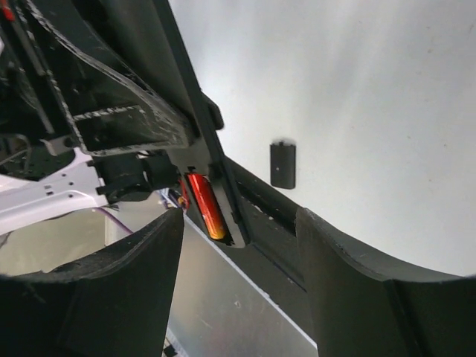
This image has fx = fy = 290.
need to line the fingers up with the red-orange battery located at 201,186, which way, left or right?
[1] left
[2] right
[1]
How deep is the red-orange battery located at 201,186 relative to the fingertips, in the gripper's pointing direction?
0.018 m
